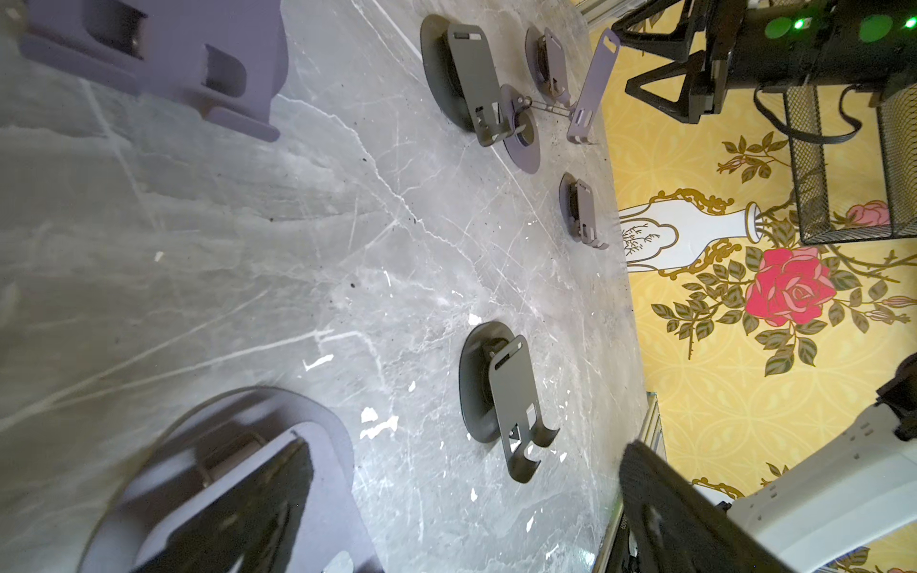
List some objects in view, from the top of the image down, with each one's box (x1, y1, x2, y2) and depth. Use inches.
dark gray phone stand: [20, 0, 288, 142]; 4.7 in
dark gray phone stand: [421, 15, 523, 147]; 9.2 in
dark gray phone stand: [521, 28, 621, 144]; 15.0 in
dark gray phone stand: [559, 173, 609, 250]; 16.0 in
dark gray phone stand: [459, 321, 559, 483]; 8.7 in

